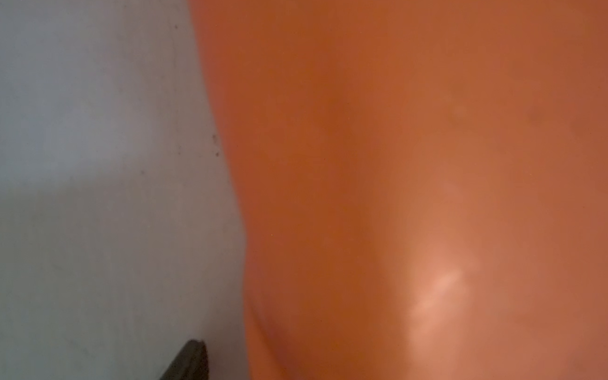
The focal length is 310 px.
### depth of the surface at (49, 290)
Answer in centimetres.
roughly 9 cm

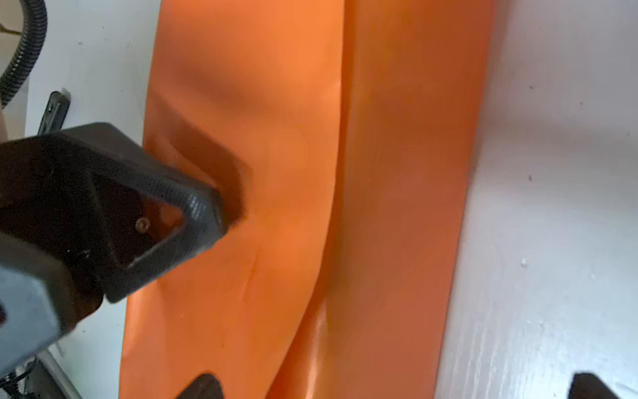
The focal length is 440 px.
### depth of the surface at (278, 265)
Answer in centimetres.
roughly 14 cm

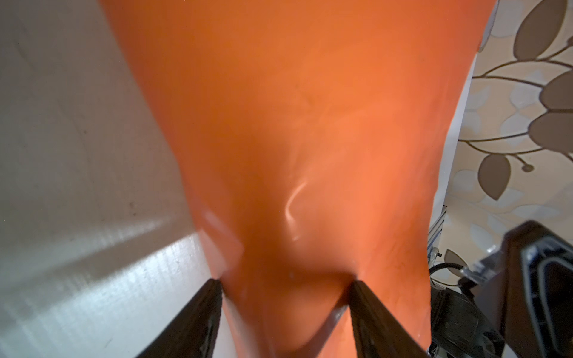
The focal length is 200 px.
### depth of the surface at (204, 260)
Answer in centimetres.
roughly 12 cm

